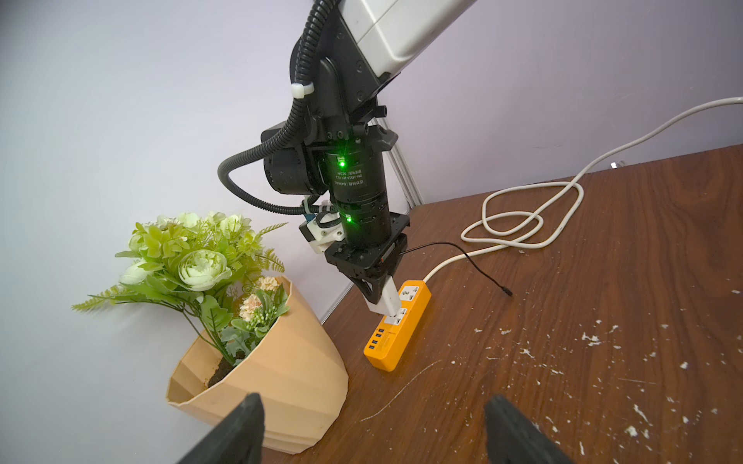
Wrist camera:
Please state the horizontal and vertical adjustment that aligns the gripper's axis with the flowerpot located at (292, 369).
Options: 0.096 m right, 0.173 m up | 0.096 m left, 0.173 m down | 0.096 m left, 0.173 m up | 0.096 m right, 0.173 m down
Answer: 0.096 m left, 0.173 m down
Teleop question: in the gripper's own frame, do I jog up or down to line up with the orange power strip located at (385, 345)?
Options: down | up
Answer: down
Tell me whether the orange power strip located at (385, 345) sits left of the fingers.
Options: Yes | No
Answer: No
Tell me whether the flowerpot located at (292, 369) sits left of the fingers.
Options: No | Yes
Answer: Yes
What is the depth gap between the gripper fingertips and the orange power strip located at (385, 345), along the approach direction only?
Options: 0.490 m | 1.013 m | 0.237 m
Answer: 0.237 m
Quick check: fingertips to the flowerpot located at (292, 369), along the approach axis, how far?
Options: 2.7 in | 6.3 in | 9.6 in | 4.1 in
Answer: 6.3 in
